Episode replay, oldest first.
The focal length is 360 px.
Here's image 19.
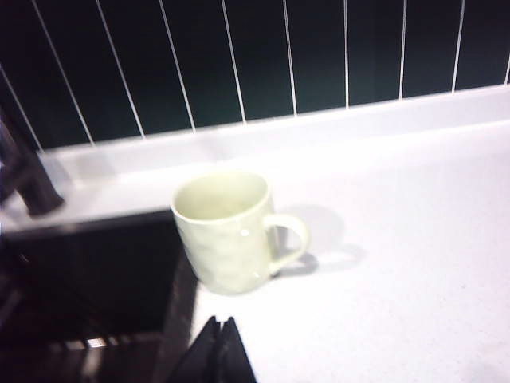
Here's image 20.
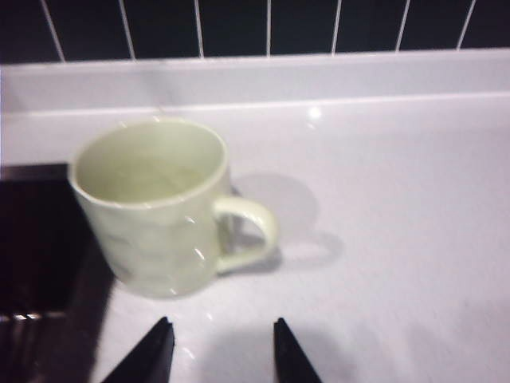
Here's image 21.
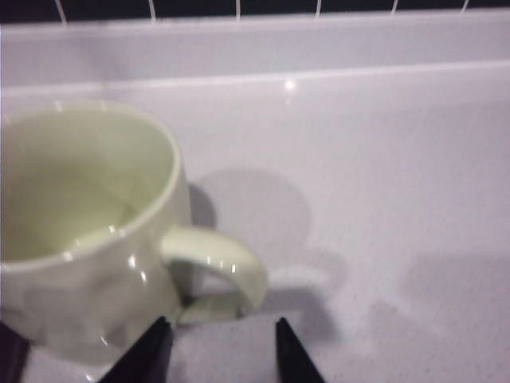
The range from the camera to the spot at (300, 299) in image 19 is 32 cm.
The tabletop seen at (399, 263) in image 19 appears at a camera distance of 34 cm.
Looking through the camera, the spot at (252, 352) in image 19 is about 28 cm away.
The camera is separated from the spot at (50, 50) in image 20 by 40 cm.
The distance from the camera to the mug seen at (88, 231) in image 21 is 21 cm.
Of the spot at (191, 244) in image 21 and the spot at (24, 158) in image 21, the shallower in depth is the spot at (191, 244) in image 21.
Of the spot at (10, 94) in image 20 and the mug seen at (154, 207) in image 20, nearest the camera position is the mug seen at (154, 207) in image 20.
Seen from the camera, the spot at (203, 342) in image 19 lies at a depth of 9 cm.
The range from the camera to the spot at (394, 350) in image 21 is 18 cm.
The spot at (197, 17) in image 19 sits 47 cm from the camera.
